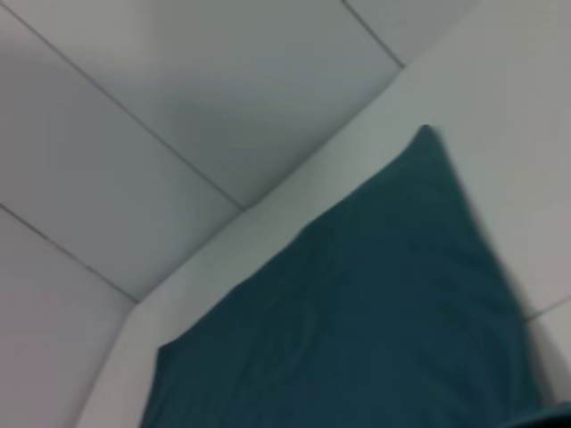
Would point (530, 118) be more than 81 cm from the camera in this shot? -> no
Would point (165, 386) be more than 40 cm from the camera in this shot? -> yes
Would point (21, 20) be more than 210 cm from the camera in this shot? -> no
